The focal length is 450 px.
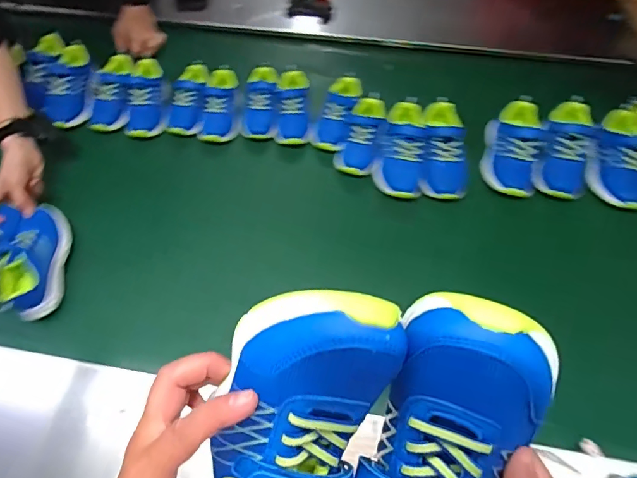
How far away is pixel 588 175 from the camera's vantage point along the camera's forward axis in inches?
35.87

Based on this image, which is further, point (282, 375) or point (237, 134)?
point (237, 134)

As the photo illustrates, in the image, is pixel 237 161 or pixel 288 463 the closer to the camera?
pixel 288 463

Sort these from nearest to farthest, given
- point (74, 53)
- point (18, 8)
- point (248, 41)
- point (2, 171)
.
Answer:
1. point (2, 171)
2. point (18, 8)
3. point (74, 53)
4. point (248, 41)

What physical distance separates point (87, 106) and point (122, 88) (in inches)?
3.72

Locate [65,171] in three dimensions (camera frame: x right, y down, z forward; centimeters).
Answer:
(-46.7, -12.5, 76.6)

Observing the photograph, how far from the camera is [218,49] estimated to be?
3.387 feet

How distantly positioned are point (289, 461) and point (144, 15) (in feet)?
3.490

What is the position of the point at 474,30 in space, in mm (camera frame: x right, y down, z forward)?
(378, -517, 1193)

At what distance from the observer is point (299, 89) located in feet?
2.910

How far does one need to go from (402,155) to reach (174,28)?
0.622m

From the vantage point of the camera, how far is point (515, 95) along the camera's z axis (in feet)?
2.992

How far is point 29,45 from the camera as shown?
2.817 ft

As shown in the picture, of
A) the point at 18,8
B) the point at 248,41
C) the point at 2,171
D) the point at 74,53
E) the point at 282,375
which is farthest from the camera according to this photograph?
the point at 248,41

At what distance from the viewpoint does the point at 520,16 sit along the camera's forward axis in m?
1.153

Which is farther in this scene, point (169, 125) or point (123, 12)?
point (123, 12)

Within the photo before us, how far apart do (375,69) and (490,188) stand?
0.366 m

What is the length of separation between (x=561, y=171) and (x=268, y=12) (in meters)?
0.695

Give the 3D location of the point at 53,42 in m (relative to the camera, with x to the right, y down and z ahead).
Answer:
(-0.566, -0.421, 0.887)

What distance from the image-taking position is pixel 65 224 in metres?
0.719

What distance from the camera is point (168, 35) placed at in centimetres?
101.7

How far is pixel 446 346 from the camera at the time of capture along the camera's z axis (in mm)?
203

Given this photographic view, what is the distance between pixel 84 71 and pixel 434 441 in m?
0.980
